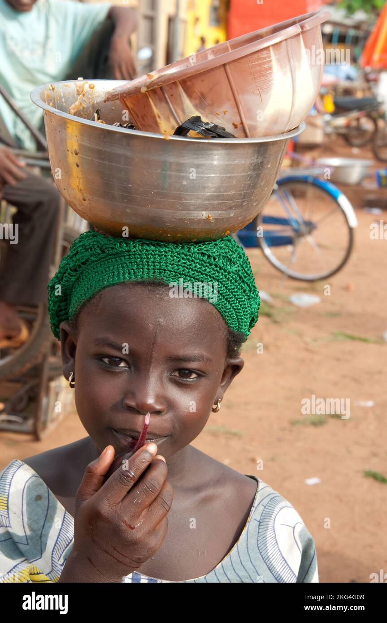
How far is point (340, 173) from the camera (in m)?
7.039
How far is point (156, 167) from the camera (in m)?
1.309
